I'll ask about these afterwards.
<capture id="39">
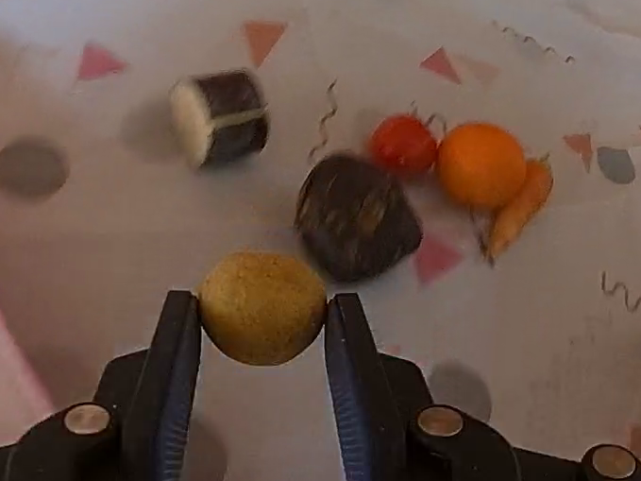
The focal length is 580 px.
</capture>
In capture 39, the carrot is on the right.
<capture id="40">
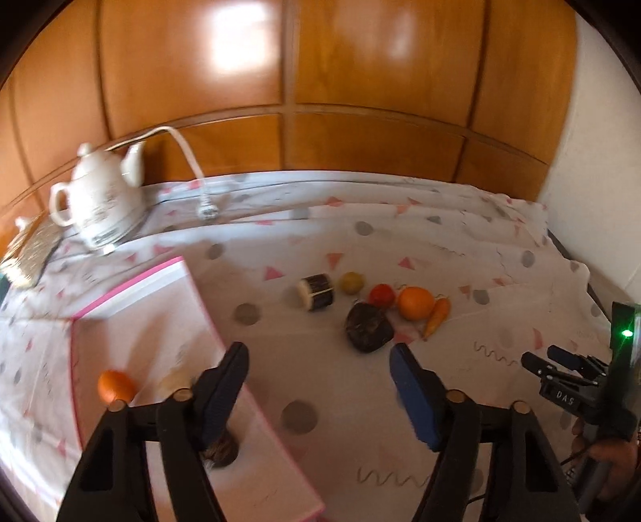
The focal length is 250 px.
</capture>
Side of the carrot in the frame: right.
